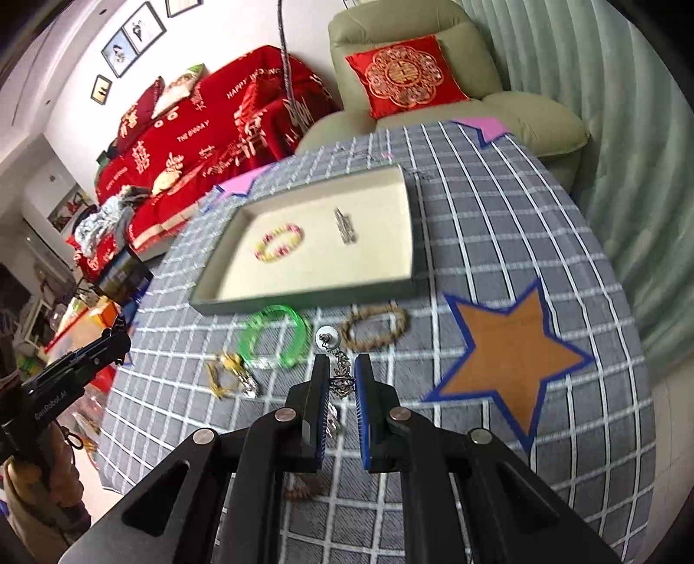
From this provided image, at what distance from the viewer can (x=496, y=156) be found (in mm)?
341

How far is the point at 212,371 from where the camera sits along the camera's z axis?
11.16 inches

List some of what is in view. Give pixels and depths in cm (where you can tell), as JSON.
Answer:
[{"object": "silver chain earring", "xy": [342, 382]}, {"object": "green bangle", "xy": [273, 343]}, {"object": "braided rope bracelet", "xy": [375, 332]}, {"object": "brown bead bracelet", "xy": [303, 490]}, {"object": "heart charm", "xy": [230, 375], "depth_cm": 27.4}]

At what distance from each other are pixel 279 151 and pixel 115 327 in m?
0.95

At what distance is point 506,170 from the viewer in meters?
0.32

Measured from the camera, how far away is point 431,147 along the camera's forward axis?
1.336 ft

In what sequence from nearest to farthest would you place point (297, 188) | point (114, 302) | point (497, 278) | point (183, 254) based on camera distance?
point (497, 278), point (297, 188), point (183, 254), point (114, 302)

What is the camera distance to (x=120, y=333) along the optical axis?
0.17 meters

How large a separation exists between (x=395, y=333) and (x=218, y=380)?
0.20 metres

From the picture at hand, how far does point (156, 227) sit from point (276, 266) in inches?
58.12

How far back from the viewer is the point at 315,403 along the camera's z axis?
79 mm

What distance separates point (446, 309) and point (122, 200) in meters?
2.21

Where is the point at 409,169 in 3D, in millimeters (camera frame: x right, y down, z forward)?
(111, -203, 382)

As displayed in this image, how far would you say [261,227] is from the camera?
1.380 feet

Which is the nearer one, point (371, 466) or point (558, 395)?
point (371, 466)

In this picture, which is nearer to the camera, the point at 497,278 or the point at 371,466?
the point at 371,466

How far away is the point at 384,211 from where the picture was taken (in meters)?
0.34

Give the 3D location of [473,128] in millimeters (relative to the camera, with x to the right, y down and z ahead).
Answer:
(273, -343, 414)
